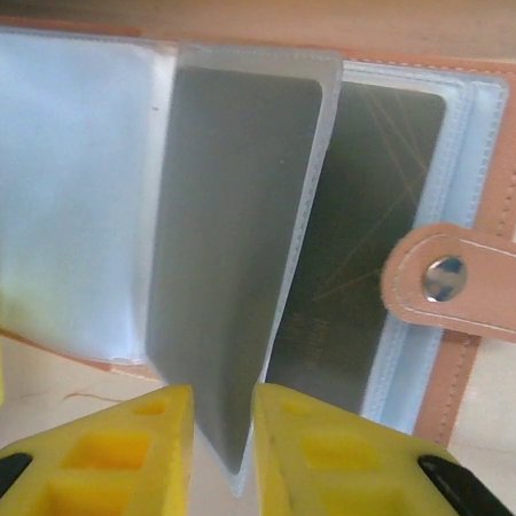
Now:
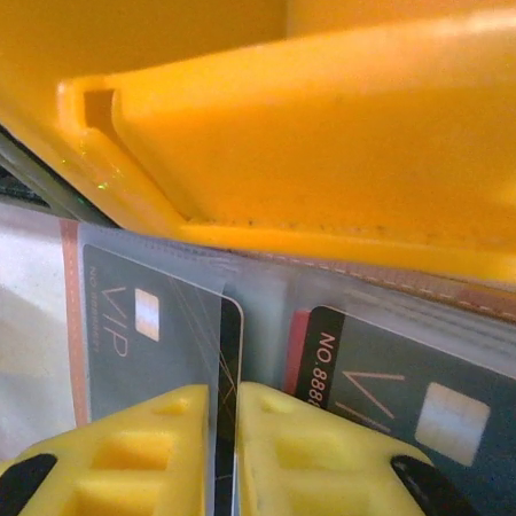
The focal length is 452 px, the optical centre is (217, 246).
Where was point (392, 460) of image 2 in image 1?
on the gripper
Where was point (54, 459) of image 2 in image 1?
on the gripper
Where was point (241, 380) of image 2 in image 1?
on the gripper
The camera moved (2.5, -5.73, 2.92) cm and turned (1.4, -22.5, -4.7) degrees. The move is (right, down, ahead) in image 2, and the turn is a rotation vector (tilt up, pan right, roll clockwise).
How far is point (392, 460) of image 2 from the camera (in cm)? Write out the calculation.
In image 1: it moves with the camera, so can't triangulate
Depth ≈ 6.3 cm
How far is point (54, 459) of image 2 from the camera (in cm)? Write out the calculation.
In image 1: it moves with the camera, so can't triangulate
Depth ≈ 6.3 cm
